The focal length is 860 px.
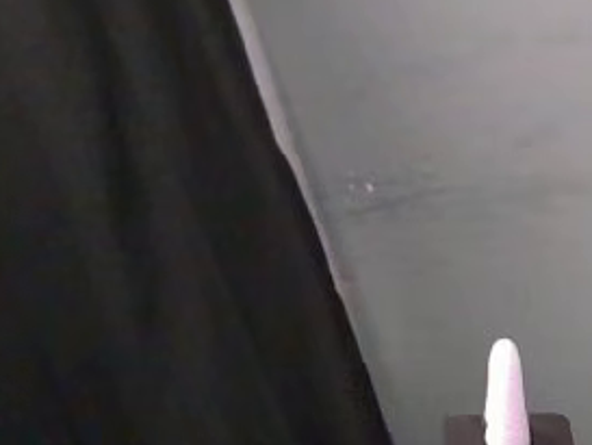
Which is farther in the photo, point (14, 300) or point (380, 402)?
point (380, 402)

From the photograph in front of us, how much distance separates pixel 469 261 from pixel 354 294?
0.610 feet

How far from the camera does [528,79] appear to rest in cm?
75.7

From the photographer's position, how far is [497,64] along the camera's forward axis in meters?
0.775

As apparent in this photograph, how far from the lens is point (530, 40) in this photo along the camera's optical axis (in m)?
0.741

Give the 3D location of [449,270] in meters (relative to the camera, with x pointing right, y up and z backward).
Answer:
(0.164, -0.051, -0.906)

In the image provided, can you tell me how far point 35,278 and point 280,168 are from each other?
0.912 ft

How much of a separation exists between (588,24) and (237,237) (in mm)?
477

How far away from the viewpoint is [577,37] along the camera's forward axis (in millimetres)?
706

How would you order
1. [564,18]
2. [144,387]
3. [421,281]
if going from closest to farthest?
1. [564,18]
2. [421,281]
3. [144,387]

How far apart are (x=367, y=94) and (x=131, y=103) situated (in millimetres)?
261

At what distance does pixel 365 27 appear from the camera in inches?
34.41

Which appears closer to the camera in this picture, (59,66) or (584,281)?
(584,281)

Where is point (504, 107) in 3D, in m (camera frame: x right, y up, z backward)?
(0.196, 0.108, -0.785)

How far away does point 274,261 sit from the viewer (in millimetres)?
1000

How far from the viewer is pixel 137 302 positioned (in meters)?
0.990

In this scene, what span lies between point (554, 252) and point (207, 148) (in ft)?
1.336

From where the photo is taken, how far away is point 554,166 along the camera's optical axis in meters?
0.767

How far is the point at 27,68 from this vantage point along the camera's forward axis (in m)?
0.933

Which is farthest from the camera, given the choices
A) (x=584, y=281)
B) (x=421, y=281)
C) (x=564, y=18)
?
(x=421, y=281)

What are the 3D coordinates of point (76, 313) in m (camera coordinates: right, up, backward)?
(-0.226, -0.093, -0.972)

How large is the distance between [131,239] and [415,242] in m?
0.309
